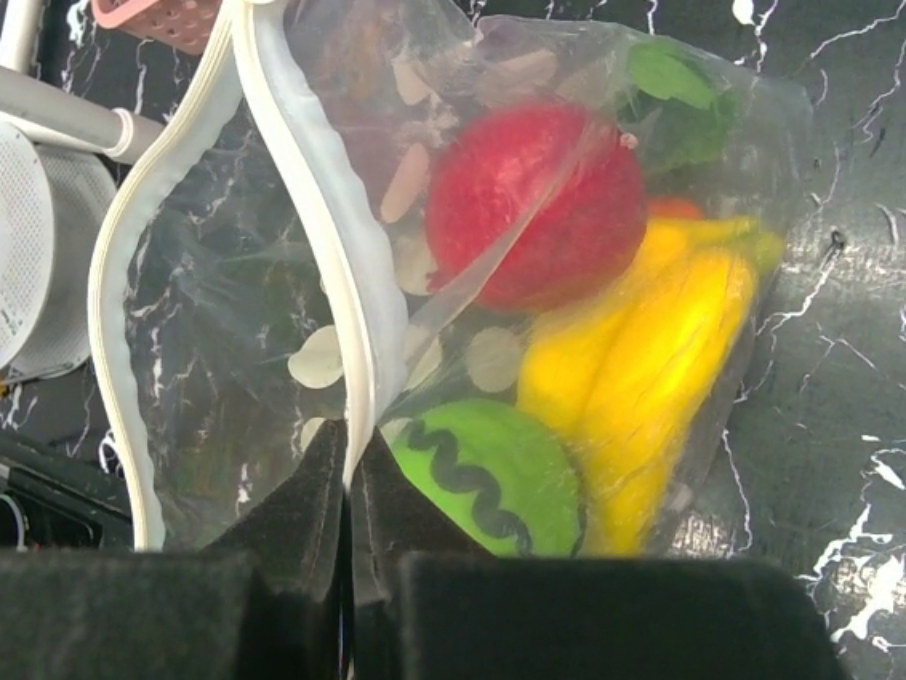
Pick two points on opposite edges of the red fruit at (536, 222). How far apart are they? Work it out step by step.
Physical size ~ 7.2 cm
Endpoints: (536, 103), (536, 309)
Size in the image = 309 - 103 = 206 px
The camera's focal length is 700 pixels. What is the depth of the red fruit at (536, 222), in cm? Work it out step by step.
Depth = focal length * physical size / size in the image = 700 * 7.2 / 206 = 24.5 cm
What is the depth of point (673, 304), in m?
0.257
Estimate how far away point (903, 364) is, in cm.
29.0
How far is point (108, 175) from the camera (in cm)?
54.2
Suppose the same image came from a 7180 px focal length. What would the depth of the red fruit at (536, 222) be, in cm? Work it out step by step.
Depth = focal length * physical size / size in the image = 7180 * 7.2 / 206 = 251.0 cm
